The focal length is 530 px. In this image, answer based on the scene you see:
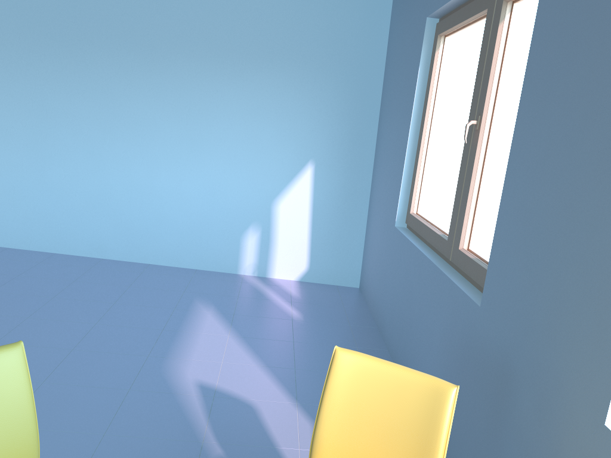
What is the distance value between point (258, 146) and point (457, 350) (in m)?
2.64

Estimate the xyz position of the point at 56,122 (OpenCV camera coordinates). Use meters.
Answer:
(-1.96, -0.84, 4.16)

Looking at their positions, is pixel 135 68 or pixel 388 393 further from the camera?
pixel 135 68

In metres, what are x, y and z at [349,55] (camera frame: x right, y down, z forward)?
(0.35, -1.39, 4.26)

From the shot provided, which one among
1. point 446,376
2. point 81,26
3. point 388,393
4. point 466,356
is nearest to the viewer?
point 388,393

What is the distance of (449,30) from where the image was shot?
2847 mm

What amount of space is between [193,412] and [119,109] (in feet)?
8.99

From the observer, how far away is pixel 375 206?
4.06m

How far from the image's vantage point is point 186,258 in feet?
14.3

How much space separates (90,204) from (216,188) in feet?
3.38

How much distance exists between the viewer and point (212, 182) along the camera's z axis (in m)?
4.27

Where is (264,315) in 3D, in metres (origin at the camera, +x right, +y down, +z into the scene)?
(-0.28, 0.58, 3.54)

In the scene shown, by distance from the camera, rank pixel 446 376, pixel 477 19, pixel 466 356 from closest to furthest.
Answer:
pixel 466 356 → pixel 446 376 → pixel 477 19

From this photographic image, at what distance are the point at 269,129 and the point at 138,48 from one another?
1200 millimetres

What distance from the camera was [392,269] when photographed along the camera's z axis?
3.31 meters

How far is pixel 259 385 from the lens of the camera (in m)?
2.61

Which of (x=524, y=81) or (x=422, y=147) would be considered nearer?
(x=524, y=81)

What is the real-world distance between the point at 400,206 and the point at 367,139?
1138 millimetres

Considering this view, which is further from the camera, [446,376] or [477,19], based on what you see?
[477,19]

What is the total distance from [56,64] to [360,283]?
297cm

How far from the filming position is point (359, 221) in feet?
14.3

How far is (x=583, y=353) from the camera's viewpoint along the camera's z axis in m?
1.29

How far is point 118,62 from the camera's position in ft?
13.6
